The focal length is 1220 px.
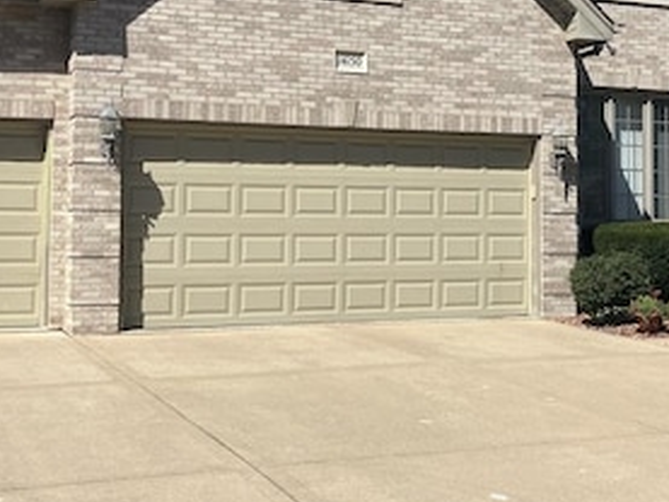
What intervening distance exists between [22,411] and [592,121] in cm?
1113

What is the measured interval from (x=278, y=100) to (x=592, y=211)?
19.0 feet

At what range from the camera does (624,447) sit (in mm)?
8585

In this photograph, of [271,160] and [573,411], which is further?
[271,160]

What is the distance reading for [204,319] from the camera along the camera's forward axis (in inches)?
588

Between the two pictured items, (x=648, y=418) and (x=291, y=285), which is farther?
(x=291, y=285)

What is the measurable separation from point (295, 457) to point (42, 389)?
134 inches

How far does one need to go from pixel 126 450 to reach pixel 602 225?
10.8 metres

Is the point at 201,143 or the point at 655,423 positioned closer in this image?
the point at 655,423

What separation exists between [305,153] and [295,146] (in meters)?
0.15

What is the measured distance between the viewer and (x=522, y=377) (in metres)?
11.6

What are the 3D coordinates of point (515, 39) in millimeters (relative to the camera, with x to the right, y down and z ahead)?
(2446, -2856, 16183)

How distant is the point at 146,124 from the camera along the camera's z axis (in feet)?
47.9

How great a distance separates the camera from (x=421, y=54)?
51.5 ft

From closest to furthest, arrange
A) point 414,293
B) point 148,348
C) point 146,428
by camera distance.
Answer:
point 146,428, point 148,348, point 414,293

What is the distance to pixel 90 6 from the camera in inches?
559

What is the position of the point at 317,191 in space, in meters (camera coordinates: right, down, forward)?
(-0.20, -0.75, 15.39)

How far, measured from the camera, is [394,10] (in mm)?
15574

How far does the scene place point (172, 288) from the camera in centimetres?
1480

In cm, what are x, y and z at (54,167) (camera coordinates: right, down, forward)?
(-331, -101, 1479)

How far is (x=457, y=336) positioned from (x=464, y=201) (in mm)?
2414

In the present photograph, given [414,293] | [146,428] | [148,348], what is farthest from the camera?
[414,293]

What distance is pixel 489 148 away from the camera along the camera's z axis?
16319 mm
